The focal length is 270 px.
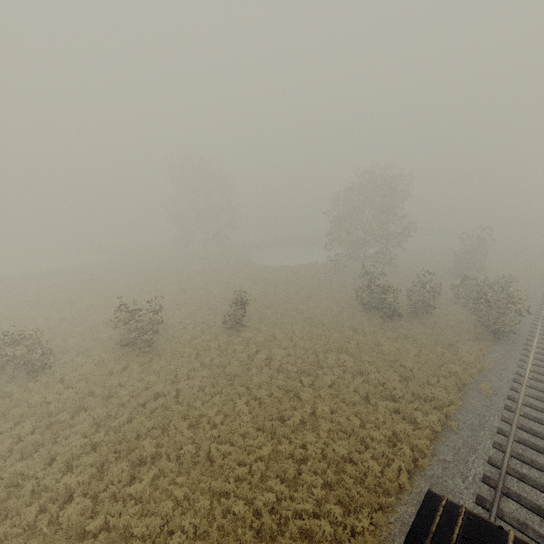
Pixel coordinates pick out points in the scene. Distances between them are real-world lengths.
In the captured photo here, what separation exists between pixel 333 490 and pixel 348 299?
20683mm

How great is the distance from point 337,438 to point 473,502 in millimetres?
4722

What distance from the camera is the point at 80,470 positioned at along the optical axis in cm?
1015

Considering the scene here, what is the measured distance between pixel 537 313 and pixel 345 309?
17.6m

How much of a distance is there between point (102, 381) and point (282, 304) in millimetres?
15973

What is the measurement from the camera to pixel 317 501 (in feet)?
31.0

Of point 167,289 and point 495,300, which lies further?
point 167,289

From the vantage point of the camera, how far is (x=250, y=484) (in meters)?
9.98

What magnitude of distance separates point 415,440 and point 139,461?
36.5 ft

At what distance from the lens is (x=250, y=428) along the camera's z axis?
11.9 metres

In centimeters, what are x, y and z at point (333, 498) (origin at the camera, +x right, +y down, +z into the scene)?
(213, 783, 941)

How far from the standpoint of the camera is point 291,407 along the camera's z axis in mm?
13688

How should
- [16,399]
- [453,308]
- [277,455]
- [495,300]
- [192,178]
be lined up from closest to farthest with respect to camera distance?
[277,455] < [16,399] < [495,300] < [453,308] < [192,178]

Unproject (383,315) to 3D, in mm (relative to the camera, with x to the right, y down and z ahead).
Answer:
(10299, 4033, 25062)

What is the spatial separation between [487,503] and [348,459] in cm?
443

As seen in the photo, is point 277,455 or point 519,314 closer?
point 277,455

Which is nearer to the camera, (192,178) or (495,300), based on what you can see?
(495,300)

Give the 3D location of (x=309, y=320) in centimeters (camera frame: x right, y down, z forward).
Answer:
(335, 425, 2406)

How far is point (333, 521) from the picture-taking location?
877 cm

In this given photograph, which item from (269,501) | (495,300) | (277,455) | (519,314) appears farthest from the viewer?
(495,300)

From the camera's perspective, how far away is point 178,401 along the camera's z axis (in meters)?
14.0

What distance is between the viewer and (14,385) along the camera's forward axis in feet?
48.5

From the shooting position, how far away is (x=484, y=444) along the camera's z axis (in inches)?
436
